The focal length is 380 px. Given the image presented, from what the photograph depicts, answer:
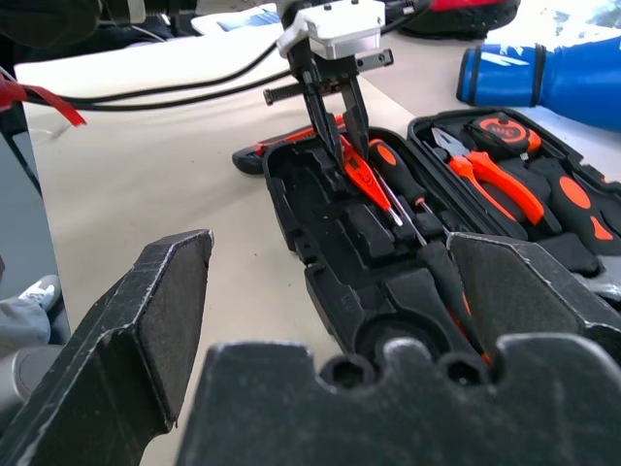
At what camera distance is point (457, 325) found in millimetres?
240

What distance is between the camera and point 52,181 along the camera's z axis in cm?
34.2

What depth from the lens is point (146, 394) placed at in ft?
0.21

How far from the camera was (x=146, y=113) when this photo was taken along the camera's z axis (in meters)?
0.41

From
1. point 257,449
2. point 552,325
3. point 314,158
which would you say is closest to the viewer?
point 257,449

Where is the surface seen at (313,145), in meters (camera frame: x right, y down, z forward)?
(0.007, -0.078, 0.351)

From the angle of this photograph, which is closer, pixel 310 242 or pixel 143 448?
pixel 143 448

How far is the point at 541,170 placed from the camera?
0.35 m

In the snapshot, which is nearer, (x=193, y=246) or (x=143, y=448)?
(x=143, y=448)

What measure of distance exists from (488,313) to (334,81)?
0.26 meters

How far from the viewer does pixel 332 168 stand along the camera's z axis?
1.095 feet

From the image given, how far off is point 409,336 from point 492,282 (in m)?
0.17

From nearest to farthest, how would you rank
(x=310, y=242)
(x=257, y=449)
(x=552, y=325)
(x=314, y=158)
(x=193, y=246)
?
(x=257, y=449) → (x=552, y=325) → (x=193, y=246) → (x=310, y=242) → (x=314, y=158)

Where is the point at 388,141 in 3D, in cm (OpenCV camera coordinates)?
(8.0, -8.6, 37.2)

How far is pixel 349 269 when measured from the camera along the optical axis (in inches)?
10.80

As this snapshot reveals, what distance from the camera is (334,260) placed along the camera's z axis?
27.7cm

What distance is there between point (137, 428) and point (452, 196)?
296mm

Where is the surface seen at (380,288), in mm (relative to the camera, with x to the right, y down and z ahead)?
(51, 40, 260)

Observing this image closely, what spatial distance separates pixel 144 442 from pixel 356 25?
0.24 meters

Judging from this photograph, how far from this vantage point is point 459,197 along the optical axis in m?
0.32

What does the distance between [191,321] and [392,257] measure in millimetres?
217

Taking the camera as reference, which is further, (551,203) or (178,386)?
(551,203)

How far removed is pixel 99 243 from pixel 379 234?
0.22 metres
